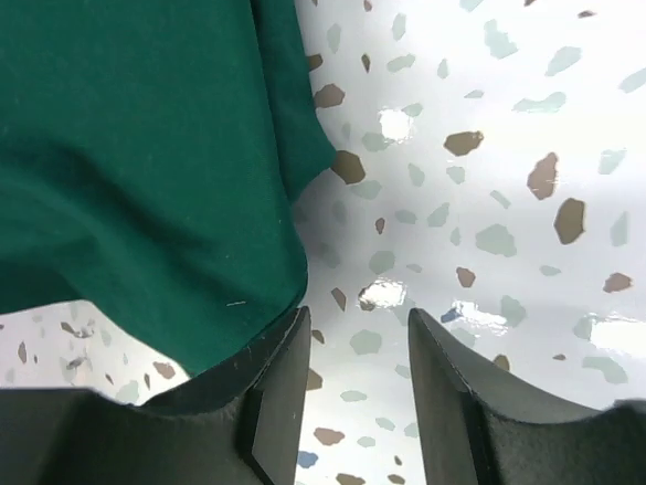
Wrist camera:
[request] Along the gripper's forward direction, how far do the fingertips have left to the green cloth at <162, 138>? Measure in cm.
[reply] 9.0 centimetres or so.
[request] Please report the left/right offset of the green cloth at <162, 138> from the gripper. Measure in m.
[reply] 0.090 metres left, more or less.
